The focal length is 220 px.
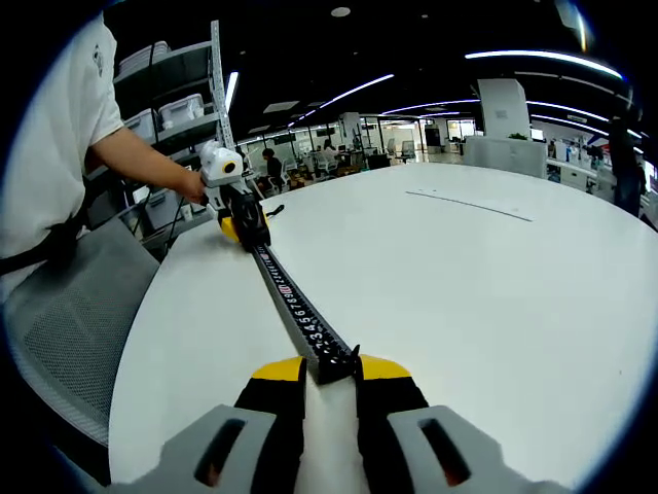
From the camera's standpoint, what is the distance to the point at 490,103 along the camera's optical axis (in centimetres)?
278.8

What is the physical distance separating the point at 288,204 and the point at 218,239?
219 millimetres

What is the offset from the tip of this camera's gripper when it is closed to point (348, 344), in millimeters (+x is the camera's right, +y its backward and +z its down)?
(6, -14, 0)

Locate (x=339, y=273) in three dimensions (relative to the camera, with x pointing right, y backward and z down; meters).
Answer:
(0.007, -0.223, 0.020)

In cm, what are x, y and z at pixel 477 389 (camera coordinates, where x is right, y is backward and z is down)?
(8.1, -8.4, 7.6)

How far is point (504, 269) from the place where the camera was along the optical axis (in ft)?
0.543

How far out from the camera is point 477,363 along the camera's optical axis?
0.323 feet

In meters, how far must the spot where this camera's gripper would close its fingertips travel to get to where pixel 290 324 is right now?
0.056

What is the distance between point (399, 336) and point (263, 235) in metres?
0.242

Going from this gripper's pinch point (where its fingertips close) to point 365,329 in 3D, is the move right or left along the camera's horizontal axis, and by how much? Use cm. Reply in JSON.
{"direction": "right", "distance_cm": 1.9}

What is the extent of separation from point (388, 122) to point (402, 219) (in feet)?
20.085

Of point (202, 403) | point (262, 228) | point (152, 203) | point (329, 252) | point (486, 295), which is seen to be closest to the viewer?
point (202, 403)

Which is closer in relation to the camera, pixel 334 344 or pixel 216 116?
pixel 334 344

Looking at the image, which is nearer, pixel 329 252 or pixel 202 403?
pixel 202 403

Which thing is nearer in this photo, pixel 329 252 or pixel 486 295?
pixel 486 295

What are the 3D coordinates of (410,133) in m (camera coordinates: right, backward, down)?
(2.215, -5.219, -3.435)

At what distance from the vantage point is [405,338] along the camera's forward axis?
5.27 inches

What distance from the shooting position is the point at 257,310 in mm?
190

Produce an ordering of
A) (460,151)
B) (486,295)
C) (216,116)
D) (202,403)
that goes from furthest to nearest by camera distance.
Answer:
(460,151) → (216,116) → (486,295) → (202,403)

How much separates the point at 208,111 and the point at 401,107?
5182 mm

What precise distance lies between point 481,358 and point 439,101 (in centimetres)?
646.6

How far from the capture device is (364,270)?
21.9 cm

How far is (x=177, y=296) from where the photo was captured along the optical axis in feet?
0.778

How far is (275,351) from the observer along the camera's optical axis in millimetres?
143

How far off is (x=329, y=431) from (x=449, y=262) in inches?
7.28

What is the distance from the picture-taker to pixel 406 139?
5.270 meters

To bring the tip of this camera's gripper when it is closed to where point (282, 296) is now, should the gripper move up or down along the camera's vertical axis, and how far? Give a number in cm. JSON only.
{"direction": "up", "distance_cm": 2.5}
